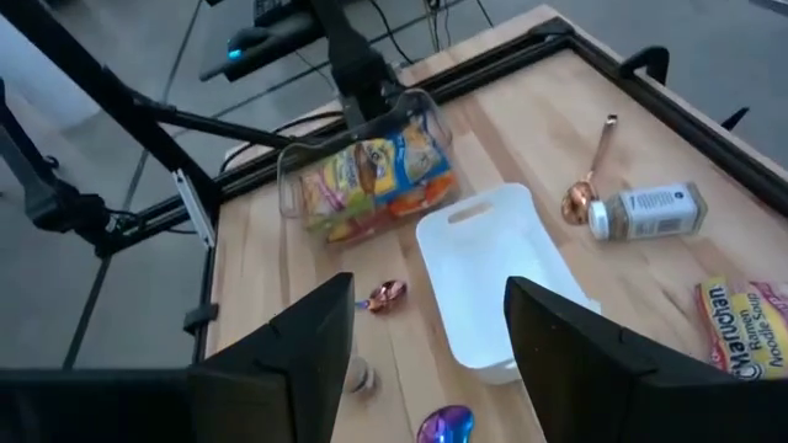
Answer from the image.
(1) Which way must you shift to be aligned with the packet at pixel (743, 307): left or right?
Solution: I'm going with right.
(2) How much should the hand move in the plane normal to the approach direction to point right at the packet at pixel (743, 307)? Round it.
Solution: It's 30 cm right and 14 cm down in the gripper's frame.
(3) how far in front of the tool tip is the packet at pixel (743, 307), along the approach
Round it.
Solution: It's 21 cm.
